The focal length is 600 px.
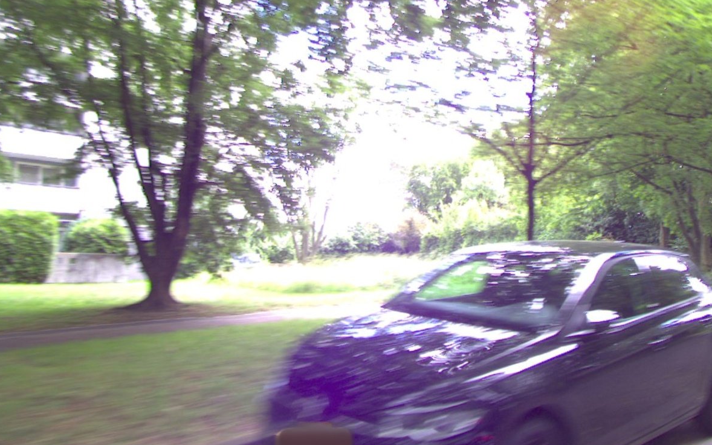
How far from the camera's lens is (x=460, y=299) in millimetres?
4496

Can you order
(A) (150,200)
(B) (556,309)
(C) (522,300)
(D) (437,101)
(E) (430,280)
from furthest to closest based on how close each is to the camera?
(A) (150,200) → (D) (437,101) → (B) (556,309) → (C) (522,300) → (E) (430,280)

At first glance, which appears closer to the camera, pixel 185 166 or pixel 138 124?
pixel 138 124

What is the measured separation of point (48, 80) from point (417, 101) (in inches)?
310

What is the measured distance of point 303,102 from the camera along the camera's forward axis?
1585 centimetres

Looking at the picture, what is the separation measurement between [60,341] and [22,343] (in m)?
0.64

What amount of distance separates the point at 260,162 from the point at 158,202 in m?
2.77

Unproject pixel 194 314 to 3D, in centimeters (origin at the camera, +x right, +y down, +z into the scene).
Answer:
(-333, 182, 1251)

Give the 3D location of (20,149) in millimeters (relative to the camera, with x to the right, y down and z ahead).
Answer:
(-16303, -3418, 29814)

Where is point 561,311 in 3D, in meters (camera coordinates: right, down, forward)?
(1.84, 0.76, 5.31)

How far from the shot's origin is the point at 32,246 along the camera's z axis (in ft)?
71.7

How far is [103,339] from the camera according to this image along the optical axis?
8709 mm

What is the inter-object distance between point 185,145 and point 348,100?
3.68 m

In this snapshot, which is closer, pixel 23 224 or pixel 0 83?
pixel 0 83

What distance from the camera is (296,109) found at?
519 inches

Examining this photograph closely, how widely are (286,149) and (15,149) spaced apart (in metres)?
21.5

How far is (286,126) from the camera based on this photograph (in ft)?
42.2

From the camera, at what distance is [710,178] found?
1623 centimetres

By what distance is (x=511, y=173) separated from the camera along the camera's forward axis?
1374cm

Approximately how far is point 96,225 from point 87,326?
14.7 m

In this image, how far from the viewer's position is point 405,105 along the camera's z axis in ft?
41.0

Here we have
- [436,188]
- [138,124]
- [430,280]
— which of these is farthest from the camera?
[436,188]

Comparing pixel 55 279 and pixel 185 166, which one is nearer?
pixel 185 166
